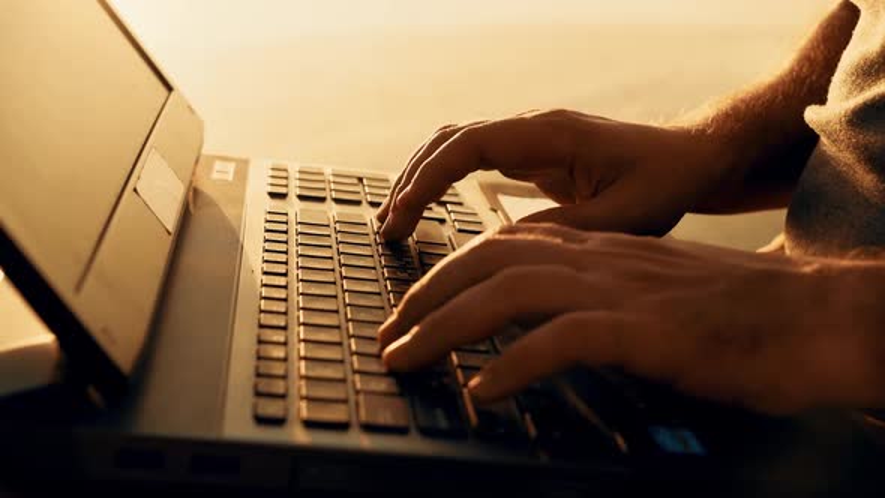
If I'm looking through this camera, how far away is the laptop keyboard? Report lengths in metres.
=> about 1.3 m
